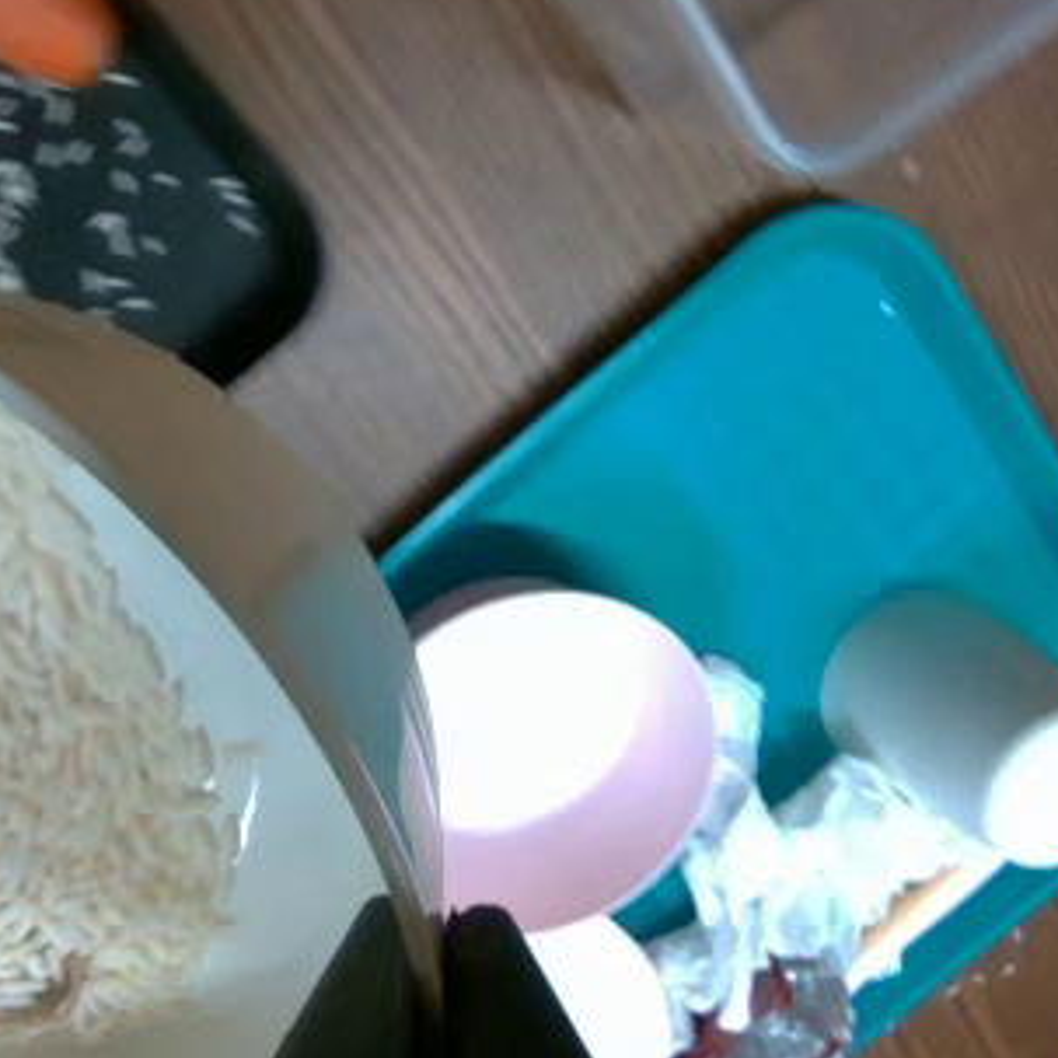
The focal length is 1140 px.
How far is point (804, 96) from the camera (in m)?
0.346
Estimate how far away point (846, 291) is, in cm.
36.7
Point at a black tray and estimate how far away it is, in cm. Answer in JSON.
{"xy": [228, 270], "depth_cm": 32.5}
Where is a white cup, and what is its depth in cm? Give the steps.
Pixel: (948, 703)
Opposite edges: (929, 808), (1039, 651)
Apparent size = √((1039 − 929)² + (808 − 651)²) = 192 px
Physical size ≈ 6.3 cm
Distance = focal length × physical size ÷ apparent size = 1140 × 6.3 ÷ 192 = 37.4 cm
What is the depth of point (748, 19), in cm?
33.5
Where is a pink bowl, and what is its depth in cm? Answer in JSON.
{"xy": [567, 703], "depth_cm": 38.7}
